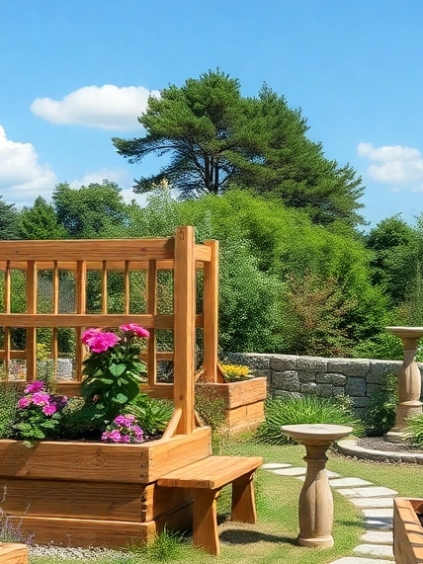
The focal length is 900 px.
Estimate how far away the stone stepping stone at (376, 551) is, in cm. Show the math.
Endpoints: (353, 548), (393, 554)
Actual span ≈ 26.1 cm
Span in the image = √((393 − 353)² + (554 − 548)²) = 40 px
Distance from the camera = focal length × actual span / span in the image = 900 × 26.1 / 40 = 587.2 cm
